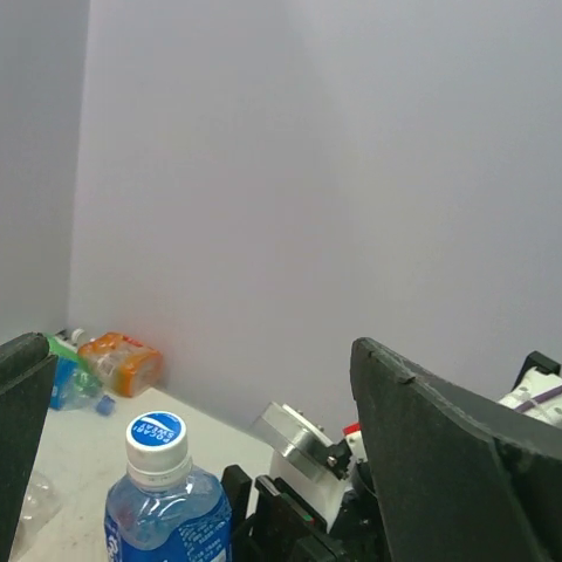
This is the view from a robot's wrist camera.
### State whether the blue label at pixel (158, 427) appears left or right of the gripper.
left

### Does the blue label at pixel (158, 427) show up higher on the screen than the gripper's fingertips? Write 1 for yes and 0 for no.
0

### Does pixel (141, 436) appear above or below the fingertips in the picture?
below

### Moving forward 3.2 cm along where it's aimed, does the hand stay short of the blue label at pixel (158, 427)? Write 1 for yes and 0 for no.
0

